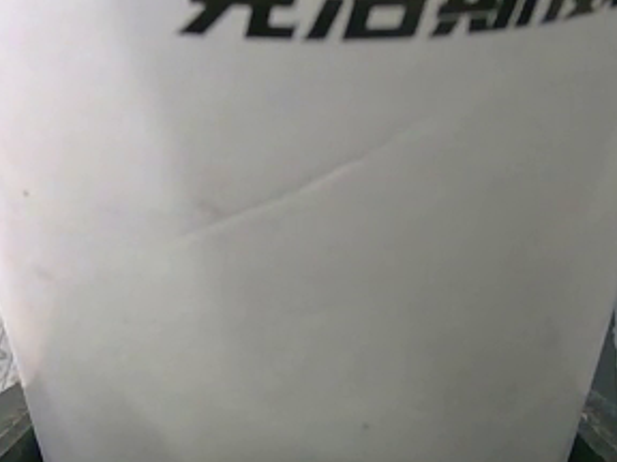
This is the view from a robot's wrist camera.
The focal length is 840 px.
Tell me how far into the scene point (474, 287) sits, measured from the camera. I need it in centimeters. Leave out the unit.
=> 6.7
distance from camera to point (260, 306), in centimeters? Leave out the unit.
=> 6.5
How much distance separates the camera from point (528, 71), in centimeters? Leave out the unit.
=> 5.8
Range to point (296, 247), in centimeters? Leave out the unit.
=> 6.2
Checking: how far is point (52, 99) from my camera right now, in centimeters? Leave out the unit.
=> 6.1
